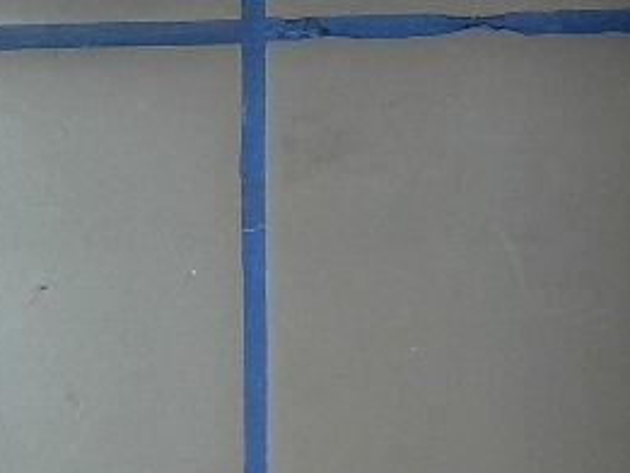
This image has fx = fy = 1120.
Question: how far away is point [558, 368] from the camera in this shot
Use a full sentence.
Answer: Relative to the camera, point [558, 368] sits at a depth of 50.6 cm.

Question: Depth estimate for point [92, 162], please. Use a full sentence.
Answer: Relative to the camera, point [92, 162] sits at a depth of 47.2 cm.

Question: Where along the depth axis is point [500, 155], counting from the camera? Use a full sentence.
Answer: Point [500, 155] has a depth from the camera of 48.4 cm.

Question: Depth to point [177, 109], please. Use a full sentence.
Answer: The depth of point [177, 109] is 47.0 cm.

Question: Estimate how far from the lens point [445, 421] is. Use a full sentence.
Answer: From the viewpoint of this photo, point [445, 421] is 50.7 cm away.

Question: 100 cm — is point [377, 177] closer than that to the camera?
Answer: Yes

